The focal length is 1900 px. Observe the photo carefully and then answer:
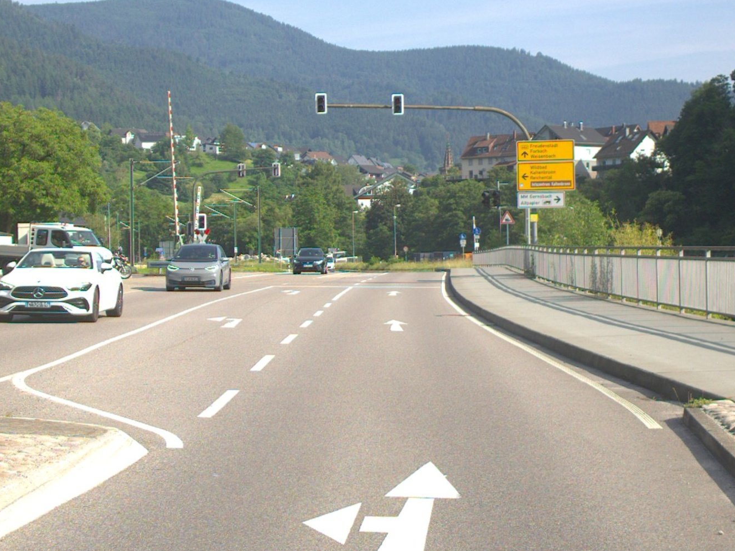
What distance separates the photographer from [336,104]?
242ft

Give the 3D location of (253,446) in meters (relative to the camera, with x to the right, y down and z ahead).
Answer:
(-0.84, 1.26, 14.05)

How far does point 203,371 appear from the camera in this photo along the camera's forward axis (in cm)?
2161

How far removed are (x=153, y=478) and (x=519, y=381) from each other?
933cm

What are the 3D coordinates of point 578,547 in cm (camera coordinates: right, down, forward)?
(106, 137, 964)

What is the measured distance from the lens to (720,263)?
105 ft

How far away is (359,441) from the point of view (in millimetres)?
14570

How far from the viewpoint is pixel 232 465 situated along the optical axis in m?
12.8

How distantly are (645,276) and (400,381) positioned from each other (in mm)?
20400

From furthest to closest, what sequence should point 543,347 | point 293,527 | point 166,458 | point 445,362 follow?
point 543,347 > point 445,362 > point 166,458 > point 293,527

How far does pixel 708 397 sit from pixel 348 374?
4.85 meters

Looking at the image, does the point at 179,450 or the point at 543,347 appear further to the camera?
the point at 543,347

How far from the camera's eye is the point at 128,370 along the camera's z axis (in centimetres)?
2157

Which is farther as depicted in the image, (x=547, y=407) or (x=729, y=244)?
(x=729, y=244)

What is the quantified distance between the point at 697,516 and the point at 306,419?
600 centimetres

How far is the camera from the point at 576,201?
7299 centimetres

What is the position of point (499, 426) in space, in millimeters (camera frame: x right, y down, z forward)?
(1103, 1251, 15890)

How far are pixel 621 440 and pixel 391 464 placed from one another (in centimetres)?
257

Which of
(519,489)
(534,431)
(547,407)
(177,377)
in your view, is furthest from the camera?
(177,377)

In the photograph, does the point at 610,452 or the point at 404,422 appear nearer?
the point at 610,452

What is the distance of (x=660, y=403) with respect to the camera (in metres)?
18.3

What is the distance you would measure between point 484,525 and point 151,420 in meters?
6.00

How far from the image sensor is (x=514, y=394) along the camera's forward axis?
19.2 meters
